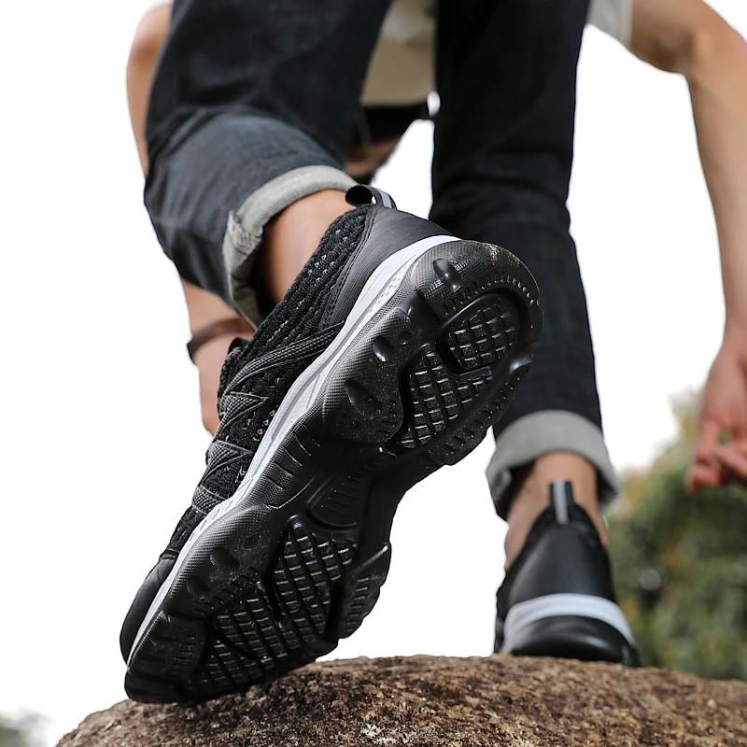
### How big is the white midsole at (303, 397) along its longest side? (in centimeters)
27.2 cm end to end.

### Any idea how wide the second black sneaker at (330, 448) is? (in centimeters)
I'd say 11.5 cm.

### Farther one, the second black sneaker at (330, 448) or the brown leather bracelet?
That would be the brown leather bracelet.

### I need the length of the second black sneaker at (330, 448). (in centimeters)
Somewhere around 28.7 cm.

### At what distance from the camera does the white midsole at (303, 397) appear? (in centimeters)
That's 73.5 cm.

